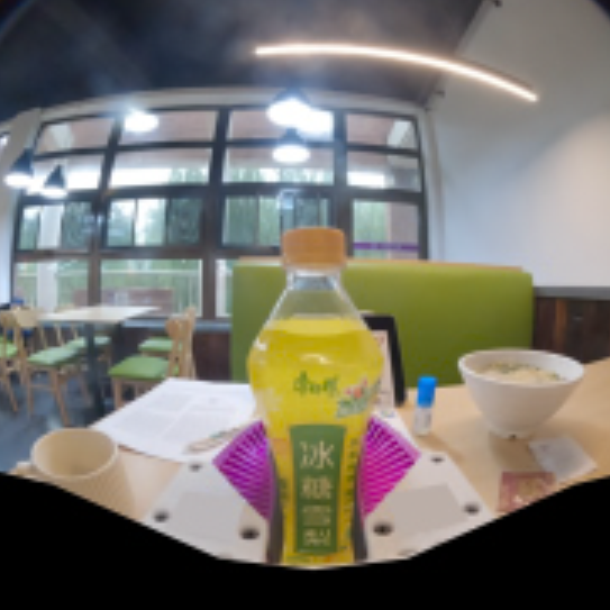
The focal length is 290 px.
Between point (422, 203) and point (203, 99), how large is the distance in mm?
2676

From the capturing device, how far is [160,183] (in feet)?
8.832

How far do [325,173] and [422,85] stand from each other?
4.981 feet

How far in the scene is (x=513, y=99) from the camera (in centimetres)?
106.4

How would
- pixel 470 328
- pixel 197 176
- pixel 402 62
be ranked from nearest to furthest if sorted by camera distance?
pixel 470 328 < pixel 402 62 < pixel 197 176

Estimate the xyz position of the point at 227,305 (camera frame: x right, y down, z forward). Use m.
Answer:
(-0.789, 0.001, 2.926)

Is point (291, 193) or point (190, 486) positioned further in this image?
point (291, 193)

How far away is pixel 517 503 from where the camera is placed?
0.490ft

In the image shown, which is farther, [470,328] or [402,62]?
[402,62]

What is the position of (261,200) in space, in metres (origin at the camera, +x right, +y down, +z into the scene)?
(-0.448, -1.051, 2.822)

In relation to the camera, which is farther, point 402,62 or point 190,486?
point 402,62

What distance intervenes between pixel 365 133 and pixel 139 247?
2.736 m

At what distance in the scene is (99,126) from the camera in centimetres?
233.2

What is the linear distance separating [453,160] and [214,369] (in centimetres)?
296.3

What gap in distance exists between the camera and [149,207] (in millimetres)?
2727

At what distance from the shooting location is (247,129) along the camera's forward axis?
107.24 inches

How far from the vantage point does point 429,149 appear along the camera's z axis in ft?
8.454

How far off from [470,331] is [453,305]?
13.3cm

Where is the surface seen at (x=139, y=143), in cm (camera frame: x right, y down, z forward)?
(-192.1, -184.4, 259.5)

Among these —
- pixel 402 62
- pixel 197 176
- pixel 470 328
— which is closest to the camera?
pixel 470 328

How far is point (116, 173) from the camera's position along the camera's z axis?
2.607 metres

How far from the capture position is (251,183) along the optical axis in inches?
109.64

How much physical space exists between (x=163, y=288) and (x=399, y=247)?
2496mm
